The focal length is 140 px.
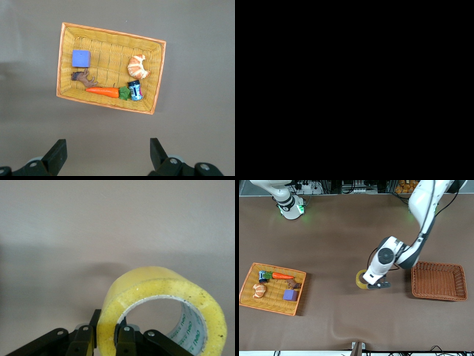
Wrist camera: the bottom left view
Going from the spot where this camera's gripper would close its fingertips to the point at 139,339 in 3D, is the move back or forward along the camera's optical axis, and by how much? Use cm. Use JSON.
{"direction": "back", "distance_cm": 5.2}

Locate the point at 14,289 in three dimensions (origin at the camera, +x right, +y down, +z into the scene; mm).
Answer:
(-186, 36, 252)

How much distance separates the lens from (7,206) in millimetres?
230

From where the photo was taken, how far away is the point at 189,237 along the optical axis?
25.7 cm

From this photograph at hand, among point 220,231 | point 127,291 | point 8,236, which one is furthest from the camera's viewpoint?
point 220,231

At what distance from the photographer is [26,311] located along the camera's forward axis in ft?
0.85

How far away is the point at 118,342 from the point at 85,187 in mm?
237

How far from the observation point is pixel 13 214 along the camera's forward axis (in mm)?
232

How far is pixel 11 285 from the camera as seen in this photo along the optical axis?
25.0 cm

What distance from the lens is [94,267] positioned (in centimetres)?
25.5

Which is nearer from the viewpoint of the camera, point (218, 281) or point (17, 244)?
point (17, 244)

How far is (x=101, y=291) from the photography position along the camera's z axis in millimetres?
263

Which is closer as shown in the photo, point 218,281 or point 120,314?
point 120,314

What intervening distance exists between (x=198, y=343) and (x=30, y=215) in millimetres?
289

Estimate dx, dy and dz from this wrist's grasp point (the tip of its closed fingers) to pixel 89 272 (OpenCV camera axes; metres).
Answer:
(-0.043, -0.057, 0.092)

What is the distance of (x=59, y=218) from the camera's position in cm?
23.8

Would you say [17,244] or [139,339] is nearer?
[139,339]

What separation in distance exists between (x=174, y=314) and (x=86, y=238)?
221 mm

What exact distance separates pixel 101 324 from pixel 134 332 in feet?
0.09

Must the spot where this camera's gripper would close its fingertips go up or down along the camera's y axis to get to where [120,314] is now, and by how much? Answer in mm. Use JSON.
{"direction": "up", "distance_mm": 26}

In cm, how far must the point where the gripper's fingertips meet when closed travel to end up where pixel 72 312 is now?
12.8

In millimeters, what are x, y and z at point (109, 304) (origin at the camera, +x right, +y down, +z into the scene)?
(-8, 29, 115)

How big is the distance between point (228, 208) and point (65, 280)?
12.62 inches

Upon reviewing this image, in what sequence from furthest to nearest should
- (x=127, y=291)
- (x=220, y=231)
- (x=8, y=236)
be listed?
(x=220, y=231) → (x=8, y=236) → (x=127, y=291)

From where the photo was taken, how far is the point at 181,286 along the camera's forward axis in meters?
0.11

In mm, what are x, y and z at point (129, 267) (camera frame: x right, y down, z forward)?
(20, -3, 259)

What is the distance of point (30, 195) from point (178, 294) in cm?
26.4
